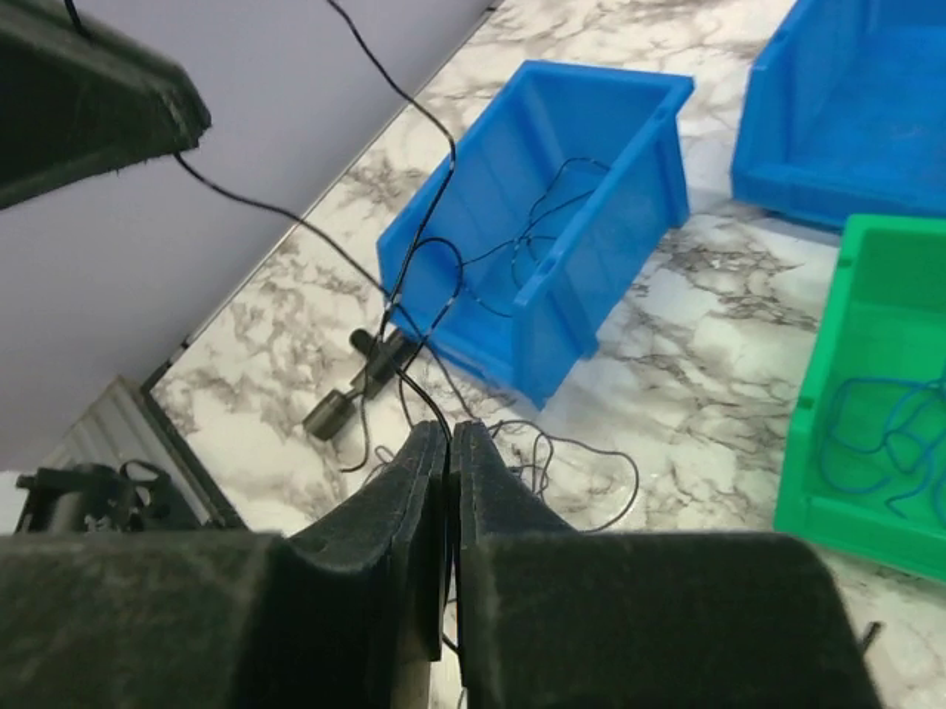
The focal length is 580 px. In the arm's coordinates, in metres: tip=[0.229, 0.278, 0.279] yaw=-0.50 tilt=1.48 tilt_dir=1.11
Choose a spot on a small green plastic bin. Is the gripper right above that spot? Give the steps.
Small green plastic bin: pixel (875, 288)
Going straight down, the gripper lands at: (641, 612)
Gap right in the image: about 0.180 m
Gap up in the image: about 0.170 m
Image right, in the arm's axes = (cos(yaw), sin(yaw)) = (cos(-0.50), sin(-0.50)) = (0.878, -0.479)
Image up, in the arm's axes = (-sin(yaw), cos(yaw)) = (0.479, 0.878)
Move = gap right * image right + gap up * image up = 0.180 * (0.878, -0.479) + 0.170 * (0.479, 0.878) = (0.239, 0.063) m
New position = tip + move = (0.229, 0.278) + (0.239, 0.063) = (0.468, 0.341) m
Distance to move = sqrt(0.239^2 + 0.063^2) = 0.247 m
Lined up (within 0.02 m)? 0.247 >= 0.02, so no
